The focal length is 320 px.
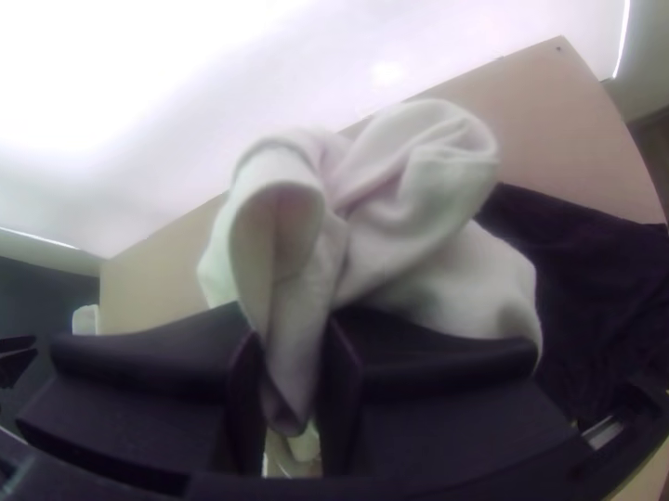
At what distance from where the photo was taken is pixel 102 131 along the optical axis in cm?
44.8

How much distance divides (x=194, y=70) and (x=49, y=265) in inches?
65.00

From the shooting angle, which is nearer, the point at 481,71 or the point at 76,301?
the point at 481,71

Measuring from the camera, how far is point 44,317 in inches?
44.15

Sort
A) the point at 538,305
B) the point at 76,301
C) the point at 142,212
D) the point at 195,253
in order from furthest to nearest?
the point at 76,301 > the point at 142,212 > the point at 195,253 > the point at 538,305

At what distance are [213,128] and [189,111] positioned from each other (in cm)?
6.1

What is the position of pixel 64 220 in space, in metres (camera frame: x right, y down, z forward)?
(-0.847, -0.069, 0.741)

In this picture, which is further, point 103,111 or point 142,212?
point 142,212

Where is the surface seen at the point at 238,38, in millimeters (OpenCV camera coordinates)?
(-124, -286, 347)

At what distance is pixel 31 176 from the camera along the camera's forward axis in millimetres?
499

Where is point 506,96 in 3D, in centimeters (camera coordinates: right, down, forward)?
(20.8, -17.1, 30.2)

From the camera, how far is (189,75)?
39.1cm

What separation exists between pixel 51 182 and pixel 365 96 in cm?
76.7

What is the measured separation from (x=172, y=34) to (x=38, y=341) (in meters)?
1.65

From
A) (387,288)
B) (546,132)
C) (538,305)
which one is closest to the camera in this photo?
(387,288)

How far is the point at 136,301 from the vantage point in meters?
0.65

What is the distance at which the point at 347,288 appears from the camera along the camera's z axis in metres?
0.08

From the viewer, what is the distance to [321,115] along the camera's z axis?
0.53 m

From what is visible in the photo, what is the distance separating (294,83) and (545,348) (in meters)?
0.48

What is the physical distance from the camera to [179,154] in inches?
22.53

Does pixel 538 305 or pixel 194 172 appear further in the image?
pixel 194 172

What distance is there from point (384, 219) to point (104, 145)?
2.115 ft

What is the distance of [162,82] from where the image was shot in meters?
0.39
